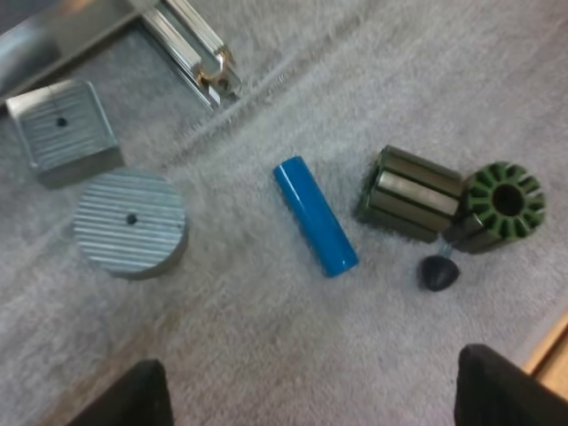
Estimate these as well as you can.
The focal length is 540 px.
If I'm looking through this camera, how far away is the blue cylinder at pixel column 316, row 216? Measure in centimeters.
Its depth is about 27.7 cm.
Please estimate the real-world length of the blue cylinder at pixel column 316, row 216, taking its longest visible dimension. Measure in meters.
Approximately 0.064 m.
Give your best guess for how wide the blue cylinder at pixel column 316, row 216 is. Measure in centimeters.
About 1.8 cm.
